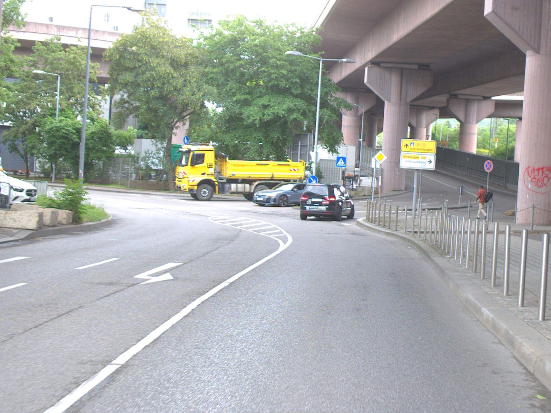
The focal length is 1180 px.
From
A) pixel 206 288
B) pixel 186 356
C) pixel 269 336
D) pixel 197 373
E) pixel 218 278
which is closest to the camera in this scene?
pixel 197 373

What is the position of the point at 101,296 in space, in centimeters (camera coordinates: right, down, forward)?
(-227, 117, 1544)

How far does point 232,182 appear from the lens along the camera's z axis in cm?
7363

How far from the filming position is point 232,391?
8.68 m

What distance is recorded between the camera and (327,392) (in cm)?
864

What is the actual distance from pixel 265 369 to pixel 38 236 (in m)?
20.4

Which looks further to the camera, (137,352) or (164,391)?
(137,352)

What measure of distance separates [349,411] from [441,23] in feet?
192

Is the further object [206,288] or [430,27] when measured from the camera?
[430,27]

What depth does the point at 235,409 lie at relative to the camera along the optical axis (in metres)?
7.94

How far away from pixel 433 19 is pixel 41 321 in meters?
55.1

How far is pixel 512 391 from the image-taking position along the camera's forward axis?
29.1 ft

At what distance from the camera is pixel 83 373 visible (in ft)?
30.1

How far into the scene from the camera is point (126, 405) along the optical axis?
7.97 meters

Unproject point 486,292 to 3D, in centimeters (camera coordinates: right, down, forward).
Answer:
(286, 115, 1591)

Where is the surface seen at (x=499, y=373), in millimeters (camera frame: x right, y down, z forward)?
(1856, 1378, 9774)

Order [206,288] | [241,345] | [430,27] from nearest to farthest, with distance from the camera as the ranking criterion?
[241,345]
[206,288]
[430,27]

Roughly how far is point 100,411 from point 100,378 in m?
1.34

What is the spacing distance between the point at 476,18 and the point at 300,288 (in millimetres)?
46856

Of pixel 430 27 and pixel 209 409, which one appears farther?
pixel 430 27

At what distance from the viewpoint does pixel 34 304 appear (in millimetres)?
14427

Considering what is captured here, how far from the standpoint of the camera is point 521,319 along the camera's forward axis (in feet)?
40.6

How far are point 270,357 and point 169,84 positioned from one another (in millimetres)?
70643
